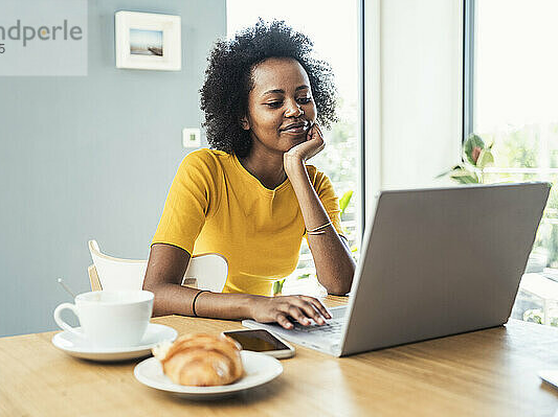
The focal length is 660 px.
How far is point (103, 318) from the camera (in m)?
0.84
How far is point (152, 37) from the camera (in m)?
2.90
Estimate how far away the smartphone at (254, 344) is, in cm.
91.1
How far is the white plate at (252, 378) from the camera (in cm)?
72.6
